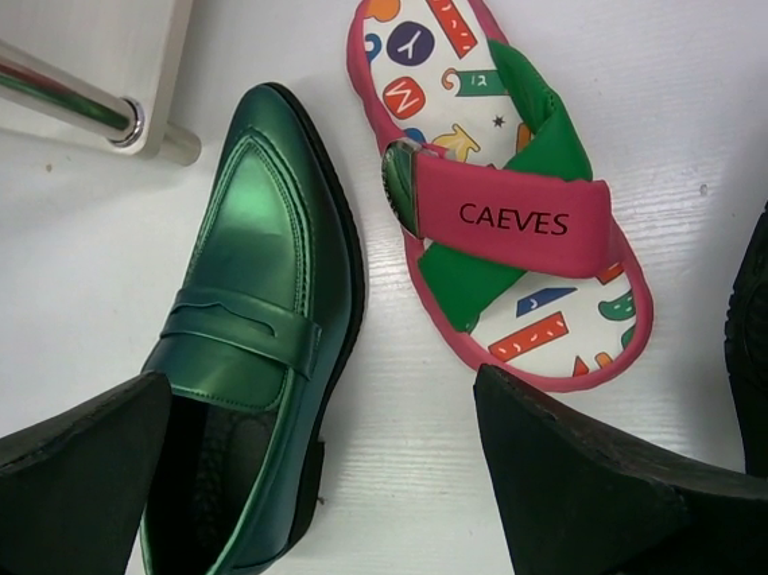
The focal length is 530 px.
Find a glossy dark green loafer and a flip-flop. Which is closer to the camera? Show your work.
Glossy dark green loafer: pixel (263, 323), depth ~ 29.1 cm
Flip-flop: pixel (493, 195), depth ~ 22.9 cm
Compare the depths: 22.9 < 29.1
Closer to the camera: flip-flop
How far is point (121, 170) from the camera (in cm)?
40.3
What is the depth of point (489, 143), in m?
0.283
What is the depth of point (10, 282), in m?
0.443
